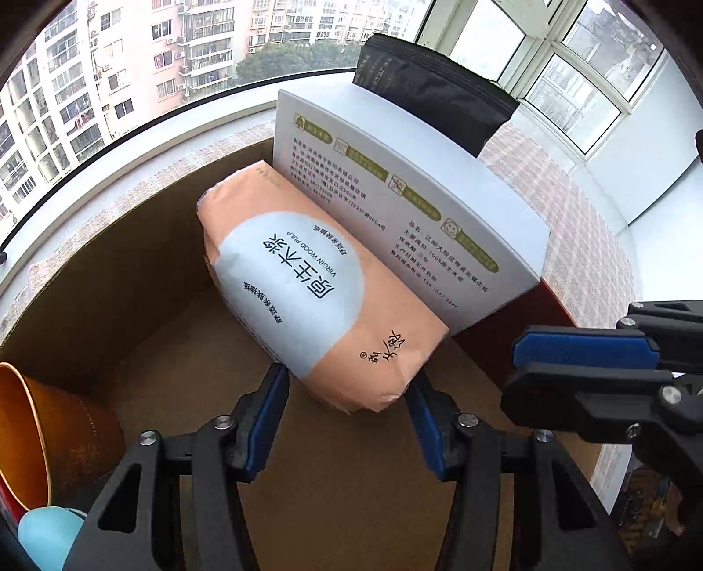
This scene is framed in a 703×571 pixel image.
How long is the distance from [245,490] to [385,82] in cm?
25.0

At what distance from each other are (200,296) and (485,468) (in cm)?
18.5

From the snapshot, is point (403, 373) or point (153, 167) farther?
point (153, 167)

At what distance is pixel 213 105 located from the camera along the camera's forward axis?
0.232 metres

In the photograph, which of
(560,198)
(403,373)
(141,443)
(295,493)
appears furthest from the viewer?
(560,198)

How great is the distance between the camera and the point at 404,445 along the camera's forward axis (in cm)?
15.4

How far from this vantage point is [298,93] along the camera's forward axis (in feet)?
0.335

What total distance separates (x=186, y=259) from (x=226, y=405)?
0.096 m

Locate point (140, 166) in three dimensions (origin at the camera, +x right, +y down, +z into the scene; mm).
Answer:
(-216, -138, 195)

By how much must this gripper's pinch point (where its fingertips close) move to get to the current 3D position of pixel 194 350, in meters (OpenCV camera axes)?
(-0.095, -0.002, 0.017)

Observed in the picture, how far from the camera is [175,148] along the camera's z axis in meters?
0.213

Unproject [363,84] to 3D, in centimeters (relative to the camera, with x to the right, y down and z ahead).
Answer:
(1.0, -12.7, 12.3)

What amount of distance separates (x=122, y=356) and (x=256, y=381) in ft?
0.331

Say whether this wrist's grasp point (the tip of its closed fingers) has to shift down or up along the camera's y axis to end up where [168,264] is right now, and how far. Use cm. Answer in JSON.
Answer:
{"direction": "up", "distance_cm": 5.6}

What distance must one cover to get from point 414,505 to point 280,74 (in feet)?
1.639

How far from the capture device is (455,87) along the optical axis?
0.099m

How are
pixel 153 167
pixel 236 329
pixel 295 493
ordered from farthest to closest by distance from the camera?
pixel 153 167, pixel 236 329, pixel 295 493

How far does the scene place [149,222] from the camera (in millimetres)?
113

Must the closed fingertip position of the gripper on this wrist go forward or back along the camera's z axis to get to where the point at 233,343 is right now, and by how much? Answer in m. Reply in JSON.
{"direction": "forward", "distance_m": 0.025}

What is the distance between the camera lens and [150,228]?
0.116m

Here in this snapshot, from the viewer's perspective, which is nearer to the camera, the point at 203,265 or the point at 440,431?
the point at 440,431

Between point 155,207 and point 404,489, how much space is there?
22.3 centimetres

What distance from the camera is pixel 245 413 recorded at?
82 millimetres

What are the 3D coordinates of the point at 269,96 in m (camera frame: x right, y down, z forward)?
(-0.100, -0.258, 0.264)

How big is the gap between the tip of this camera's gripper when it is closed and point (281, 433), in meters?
0.060

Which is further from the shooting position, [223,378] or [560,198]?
[560,198]

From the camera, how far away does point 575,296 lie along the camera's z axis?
26.5 cm
